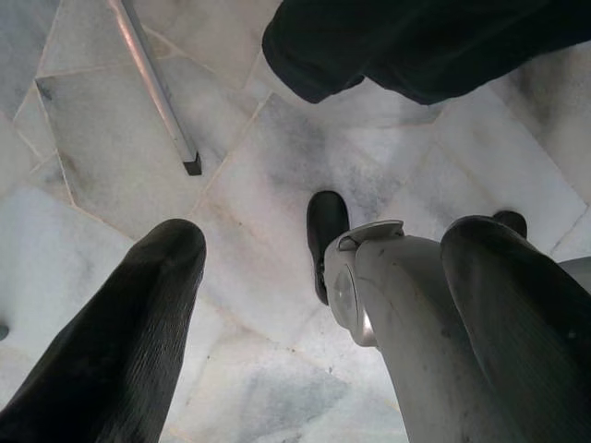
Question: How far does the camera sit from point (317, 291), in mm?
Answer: 620 mm

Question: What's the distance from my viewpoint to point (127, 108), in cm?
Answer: 57.7 cm

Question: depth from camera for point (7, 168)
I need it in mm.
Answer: 586 mm

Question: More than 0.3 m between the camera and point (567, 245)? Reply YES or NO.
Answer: YES

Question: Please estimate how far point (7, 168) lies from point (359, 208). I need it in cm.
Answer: 56.6 cm

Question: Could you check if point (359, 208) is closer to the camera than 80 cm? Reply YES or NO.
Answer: YES

